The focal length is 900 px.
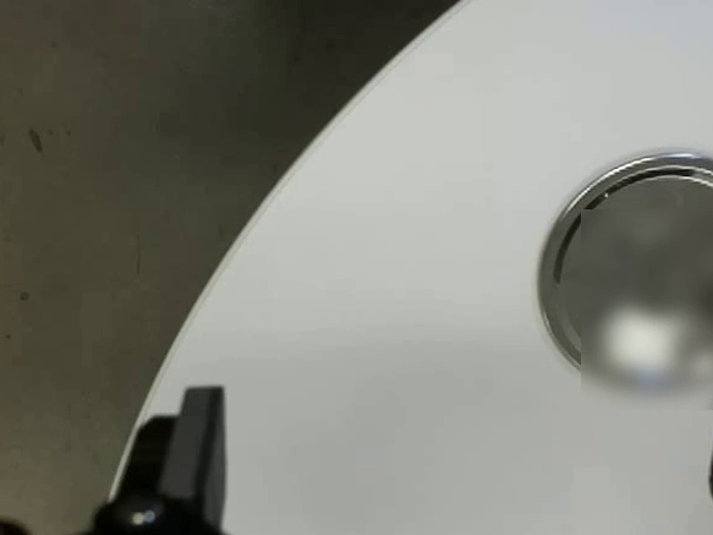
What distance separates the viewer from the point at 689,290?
15.34 inches

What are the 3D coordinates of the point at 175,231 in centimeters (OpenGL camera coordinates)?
(-24.3, 4.7, -119.0)

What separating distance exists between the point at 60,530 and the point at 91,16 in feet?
2.37

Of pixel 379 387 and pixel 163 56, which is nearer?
pixel 379 387

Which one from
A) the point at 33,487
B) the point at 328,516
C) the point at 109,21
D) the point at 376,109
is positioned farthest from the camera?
the point at 33,487

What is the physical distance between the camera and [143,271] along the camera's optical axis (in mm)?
1200

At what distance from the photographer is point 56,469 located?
4.112ft

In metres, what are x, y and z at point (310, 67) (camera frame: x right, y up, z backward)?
(-0.061, 0.252, -1.154)

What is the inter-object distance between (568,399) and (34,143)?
953mm

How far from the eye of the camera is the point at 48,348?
4.006 feet

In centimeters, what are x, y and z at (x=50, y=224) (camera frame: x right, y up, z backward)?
(-41.2, 5.8, -119.0)

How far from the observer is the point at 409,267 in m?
0.39

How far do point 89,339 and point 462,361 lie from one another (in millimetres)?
924

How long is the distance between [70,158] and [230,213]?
223 millimetres

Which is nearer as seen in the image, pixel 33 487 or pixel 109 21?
pixel 109 21

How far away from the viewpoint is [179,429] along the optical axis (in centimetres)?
13.7

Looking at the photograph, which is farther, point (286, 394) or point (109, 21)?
point (109, 21)

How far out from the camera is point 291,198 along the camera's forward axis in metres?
0.38

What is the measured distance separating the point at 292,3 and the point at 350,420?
33.11 inches

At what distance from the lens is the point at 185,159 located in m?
1.17

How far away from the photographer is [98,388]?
4.038 ft

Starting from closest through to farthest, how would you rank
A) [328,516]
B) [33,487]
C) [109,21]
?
[328,516], [109,21], [33,487]

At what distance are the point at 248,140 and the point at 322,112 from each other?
10.1cm
